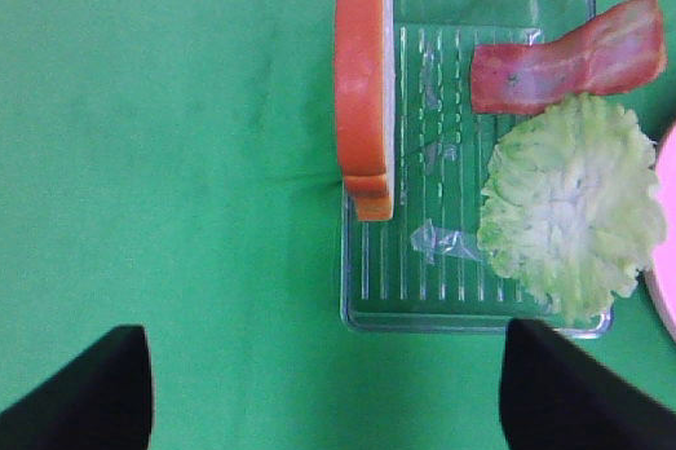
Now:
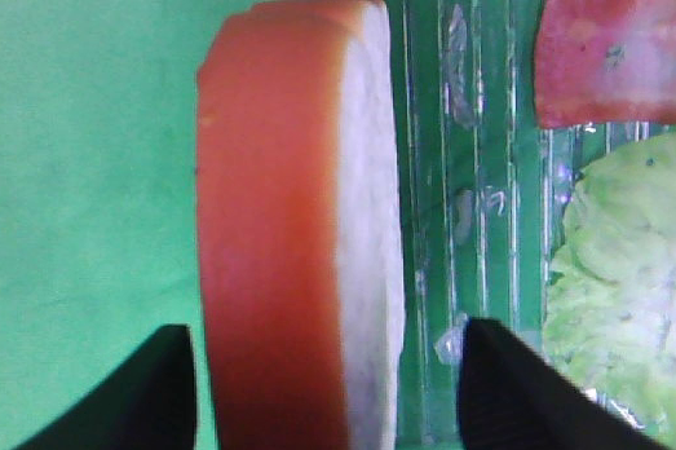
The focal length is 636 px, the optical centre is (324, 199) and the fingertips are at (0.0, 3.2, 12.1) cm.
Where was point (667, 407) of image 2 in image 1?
[556, 283]
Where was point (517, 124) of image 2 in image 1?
[461, 113]
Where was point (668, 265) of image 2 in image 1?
[548, 189]
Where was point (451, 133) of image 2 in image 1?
[425, 112]
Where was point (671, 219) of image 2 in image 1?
[547, 160]
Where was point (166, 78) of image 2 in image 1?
[270, 66]
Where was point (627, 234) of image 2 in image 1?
[524, 174]
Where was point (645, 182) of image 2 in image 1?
[532, 142]
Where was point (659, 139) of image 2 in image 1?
[537, 117]
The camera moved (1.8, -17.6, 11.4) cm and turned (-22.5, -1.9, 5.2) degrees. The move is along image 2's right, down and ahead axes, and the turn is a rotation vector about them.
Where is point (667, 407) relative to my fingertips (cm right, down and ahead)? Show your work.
In image 1: (556, 283)
Lens distortion: small
Without the rotation = (556, 283) rotated by (22.5, 1.9, -5.2) degrees = (584, 5)
Parallax in y = 5 - 407 = -402 px
Pixels from centre = 5 - 199 = -194 px
Depth = (focal length * move down - pixels from centre * move ahead) / parallax = (636 * (-17.6) - (-194) * 11.4) / (-402) = (-11193.6 - (-2211.6)) / (-402) = -8982 / (-402) = 22.3 cm
Right of the camera ~ 11.8 cm
Down from the camera ~ 7.3 cm
From the fingertips = (right, down, depth) - fingertips = (11.8, 7.3, 22.3) - (0.0, 3.2, 12.1) = (11.8, 4.1, 10.2) cm
Would closing now pinch that exact spot? no
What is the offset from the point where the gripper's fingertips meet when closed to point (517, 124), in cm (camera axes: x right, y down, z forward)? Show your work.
In image 1: (461, 113)
Lens distortion: small
Without the rotation = (461, 113) rotated by (22.5, 1.9, -5.2) degrees = (484, -189)
Parallax in y = -189 - 124 = -313 px
Pixels from centre = -189 - 199 = -388 px
Depth = (focal length * move down - pixels from centre * move ahead) / parallax = (636 * (-17.6) - (-388) * 11.4) / (-313) = (-11193.6 - (-4423.2)) / (-313) = -6770.4 / (-313) = 21.6 cm
Right of the camera = (x - centre x) * depth / focal length = (517 - 324) * 21.6 / 636 = 6.6 cm
Down from the camera = (y - centre y) * depth / focal length = (124 - 199) * 21.6 / 636 = -2.5 cm
From the fingertips = (right, down, depth) - fingertips = (6.6, -2.5, 21.6) - (0.0, 3.2, 12.1) = (6.6, -5.7, 9.5) cm
Would closing now pinch that exact spot? no
